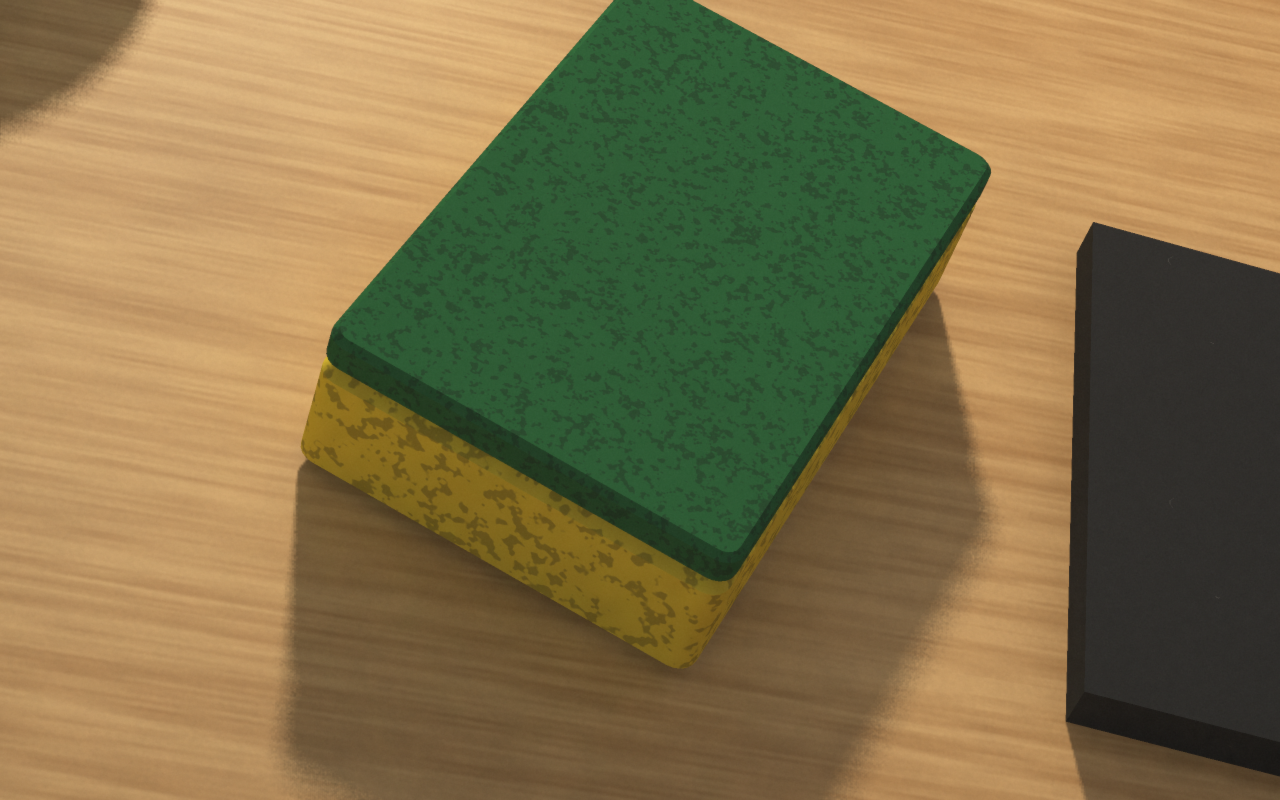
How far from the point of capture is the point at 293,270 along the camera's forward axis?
0.443m

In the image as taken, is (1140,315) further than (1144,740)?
Yes

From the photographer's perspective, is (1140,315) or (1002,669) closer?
(1002,669)

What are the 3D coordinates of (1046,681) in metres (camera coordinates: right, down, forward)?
(0.057, 0.040, 0.429)

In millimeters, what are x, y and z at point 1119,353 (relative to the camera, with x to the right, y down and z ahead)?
(74, -7, 465)

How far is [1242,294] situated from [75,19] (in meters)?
0.188

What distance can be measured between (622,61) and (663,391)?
2.53 inches

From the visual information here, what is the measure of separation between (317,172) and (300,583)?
0.078 meters

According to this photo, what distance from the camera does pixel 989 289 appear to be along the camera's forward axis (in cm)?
47.8

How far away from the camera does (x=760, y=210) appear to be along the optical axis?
437 millimetres

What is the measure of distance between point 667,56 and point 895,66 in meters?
0.067

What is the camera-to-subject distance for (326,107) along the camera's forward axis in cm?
46.7

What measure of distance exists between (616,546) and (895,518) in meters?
0.058

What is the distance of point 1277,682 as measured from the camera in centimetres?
43.0

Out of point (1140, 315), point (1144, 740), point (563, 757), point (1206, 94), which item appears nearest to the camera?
point (563, 757)

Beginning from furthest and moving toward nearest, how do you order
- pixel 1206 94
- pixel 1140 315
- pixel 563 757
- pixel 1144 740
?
pixel 1206 94, pixel 1140 315, pixel 1144 740, pixel 563 757

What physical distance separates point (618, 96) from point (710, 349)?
0.160 feet

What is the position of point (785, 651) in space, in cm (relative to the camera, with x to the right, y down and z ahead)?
(2.0, 3.5, 42.0)

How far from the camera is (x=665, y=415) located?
40.6 centimetres

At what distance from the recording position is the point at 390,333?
1.322 feet

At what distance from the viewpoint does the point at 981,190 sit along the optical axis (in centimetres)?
45.4

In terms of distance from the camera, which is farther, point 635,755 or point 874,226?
point 874,226

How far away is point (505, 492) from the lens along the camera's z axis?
40.4cm
